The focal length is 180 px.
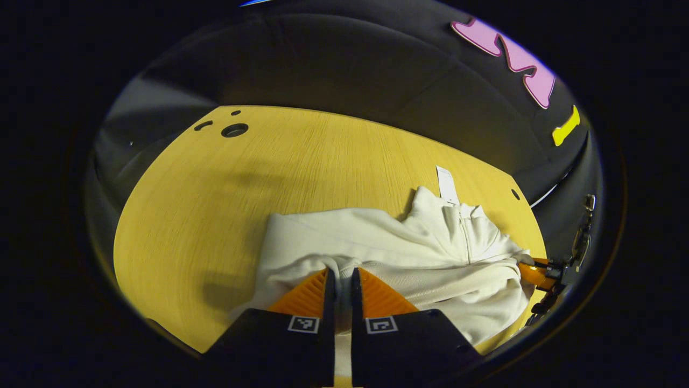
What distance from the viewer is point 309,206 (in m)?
0.204

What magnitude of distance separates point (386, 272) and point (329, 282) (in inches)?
2.66

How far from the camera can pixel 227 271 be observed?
13.4 centimetres

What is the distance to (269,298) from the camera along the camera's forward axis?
4.42 inches

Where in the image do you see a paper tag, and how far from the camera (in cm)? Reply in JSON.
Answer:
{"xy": [446, 183], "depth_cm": 29.1}

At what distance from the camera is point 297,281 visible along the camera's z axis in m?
0.127

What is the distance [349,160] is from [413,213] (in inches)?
5.23

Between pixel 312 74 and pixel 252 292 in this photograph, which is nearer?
pixel 252 292

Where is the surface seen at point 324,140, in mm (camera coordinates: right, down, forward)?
(-32, -116, 287)

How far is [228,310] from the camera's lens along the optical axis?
0.107m

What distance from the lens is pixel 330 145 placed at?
0.280 metres

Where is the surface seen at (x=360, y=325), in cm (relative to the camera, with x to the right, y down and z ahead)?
(0.9, 7.1, 6.3)

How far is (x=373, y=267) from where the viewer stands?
154mm

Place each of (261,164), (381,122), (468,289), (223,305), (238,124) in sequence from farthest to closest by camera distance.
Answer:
1. (381,122)
2. (238,124)
3. (261,164)
4. (468,289)
5. (223,305)

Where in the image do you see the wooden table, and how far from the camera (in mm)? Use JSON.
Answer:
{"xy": [226, 205], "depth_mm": 179}

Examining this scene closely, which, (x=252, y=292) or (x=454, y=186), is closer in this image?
(x=252, y=292)

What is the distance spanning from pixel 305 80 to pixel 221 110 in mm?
241

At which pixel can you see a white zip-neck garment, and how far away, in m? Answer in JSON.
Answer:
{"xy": [409, 253], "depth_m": 0.176}

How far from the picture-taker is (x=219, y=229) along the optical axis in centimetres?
15.9

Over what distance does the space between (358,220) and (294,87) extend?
32.4 cm
